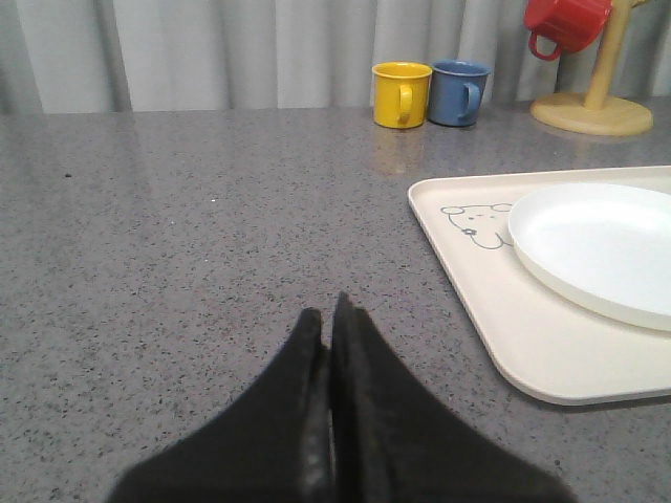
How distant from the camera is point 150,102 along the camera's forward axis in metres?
0.721

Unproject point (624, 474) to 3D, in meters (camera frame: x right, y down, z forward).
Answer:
(0.137, 0.117, 0.246)

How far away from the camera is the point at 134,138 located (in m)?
0.636

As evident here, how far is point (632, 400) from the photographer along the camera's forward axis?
28.5 cm

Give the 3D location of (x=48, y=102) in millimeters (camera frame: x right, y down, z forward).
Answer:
(-392, -172, 706)

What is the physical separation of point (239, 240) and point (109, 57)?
1.402 ft

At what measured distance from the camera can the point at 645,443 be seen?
26.0cm

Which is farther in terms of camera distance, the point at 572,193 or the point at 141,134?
the point at 141,134

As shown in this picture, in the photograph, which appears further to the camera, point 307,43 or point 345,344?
point 307,43

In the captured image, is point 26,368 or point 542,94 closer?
point 26,368

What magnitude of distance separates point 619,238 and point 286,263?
0.902ft

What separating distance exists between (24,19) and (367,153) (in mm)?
466

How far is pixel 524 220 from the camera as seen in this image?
44.4cm

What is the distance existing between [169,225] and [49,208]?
0.122 meters

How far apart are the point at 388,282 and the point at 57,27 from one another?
0.569 meters

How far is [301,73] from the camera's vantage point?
73.0cm

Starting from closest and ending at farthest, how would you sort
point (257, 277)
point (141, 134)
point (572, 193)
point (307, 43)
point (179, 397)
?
point (179, 397), point (257, 277), point (572, 193), point (141, 134), point (307, 43)

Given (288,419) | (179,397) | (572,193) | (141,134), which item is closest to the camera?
(288,419)

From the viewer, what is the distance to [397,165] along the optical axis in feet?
1.876

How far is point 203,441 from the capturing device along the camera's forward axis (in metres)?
0.066

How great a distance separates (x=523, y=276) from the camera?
1.257 feet

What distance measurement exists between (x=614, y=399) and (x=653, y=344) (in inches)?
2.59

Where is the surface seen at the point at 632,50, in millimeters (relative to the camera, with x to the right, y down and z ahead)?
(438, -262, 765)
